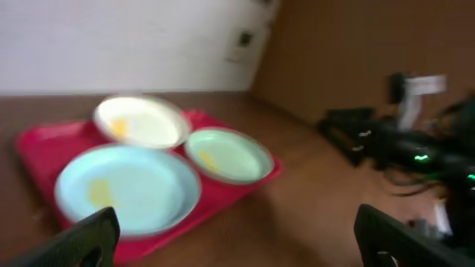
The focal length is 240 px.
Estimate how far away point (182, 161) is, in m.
0.430
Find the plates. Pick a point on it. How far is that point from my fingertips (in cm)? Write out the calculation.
Where the fingertips would meet: at (235, 219), depth ≈ 9.5 cm
Plates: at (127, 186), depth ≈ 35.3 cm
Ahead = object depth − fingertip depth = 35.3 − 9.5 = 25.8 cm
Right of the fingertips ≈ -16.2 cm
Down from the fingertips ≈ 4.4 cm
Total distance = √(ahead² + right² + down²) = √(25.8² + (-16.2)² + 4.4²) = 30.8 cm
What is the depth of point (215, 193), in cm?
41.0
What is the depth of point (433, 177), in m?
0.307
